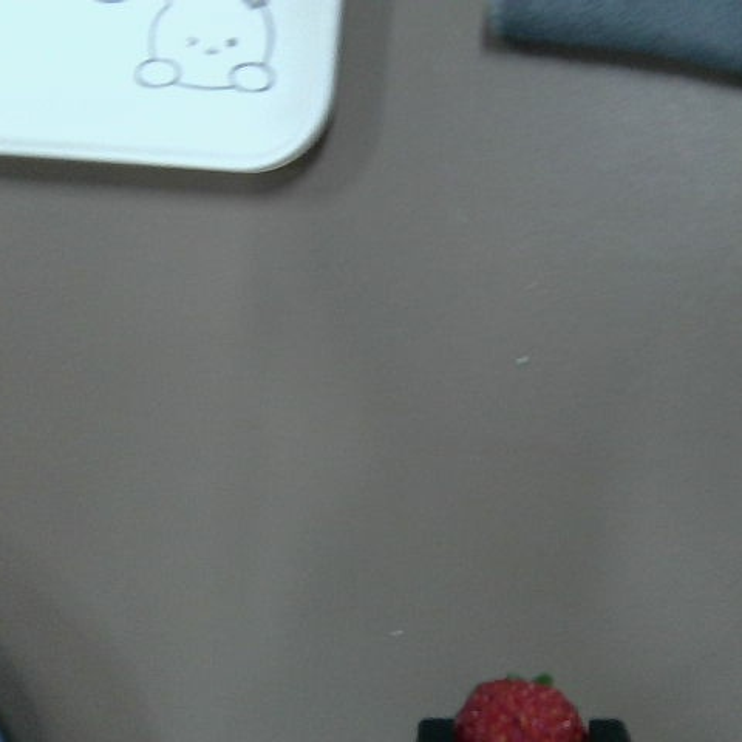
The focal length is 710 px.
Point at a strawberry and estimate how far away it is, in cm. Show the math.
Pixel: (513, 710)
Endpoints: (462, 708), (575, 708)
Size in pixels = 575 - 462 = 113 px
Physical size: about 2.4 cm
Distance = focal length * physical size / size in pixels = 710 * 2.4 / 113 = 15.1 cm
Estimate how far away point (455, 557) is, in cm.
27.2
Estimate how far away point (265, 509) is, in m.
0.282
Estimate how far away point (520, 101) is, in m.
0.274
